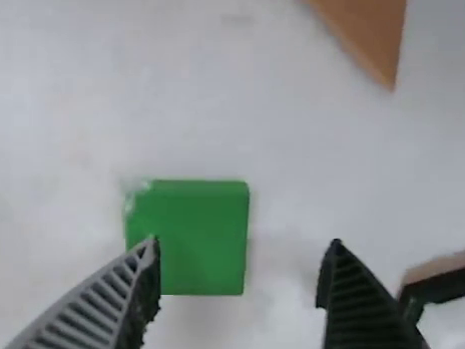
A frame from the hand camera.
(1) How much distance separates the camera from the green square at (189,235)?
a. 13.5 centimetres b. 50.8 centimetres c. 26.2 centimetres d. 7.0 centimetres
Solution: a
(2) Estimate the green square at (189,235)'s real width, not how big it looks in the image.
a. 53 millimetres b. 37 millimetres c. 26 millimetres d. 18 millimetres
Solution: b
